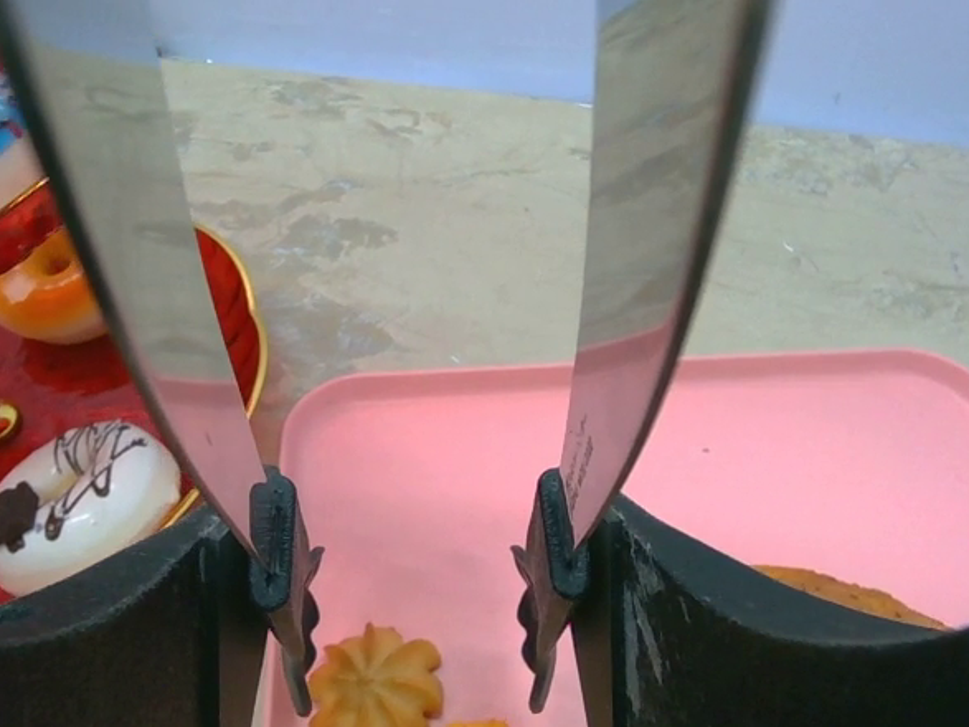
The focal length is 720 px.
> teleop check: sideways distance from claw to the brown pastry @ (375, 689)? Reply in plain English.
Centering the tool tip on the brown pastry @ (375, 689) calls for a sideways translation of 0.6 inches to the left.
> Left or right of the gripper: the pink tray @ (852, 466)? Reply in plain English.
Relative to my fingers, the pink tray is on my right.
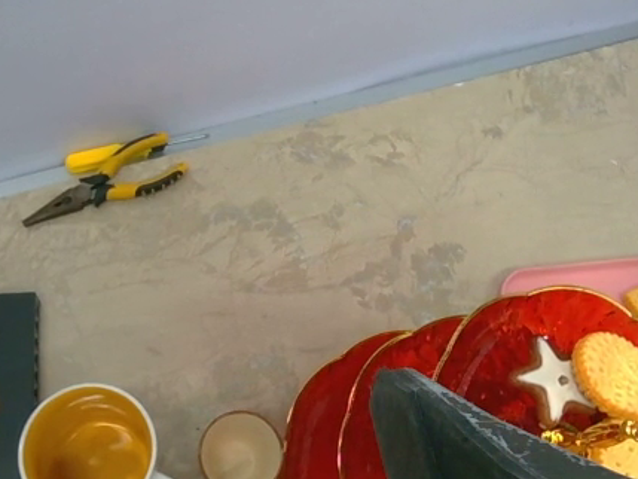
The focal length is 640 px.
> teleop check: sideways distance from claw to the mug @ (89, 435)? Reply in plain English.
Centering the tool tip on the mug @ (89, 435) calls for a sideways translation of 3.8 inches to the left.
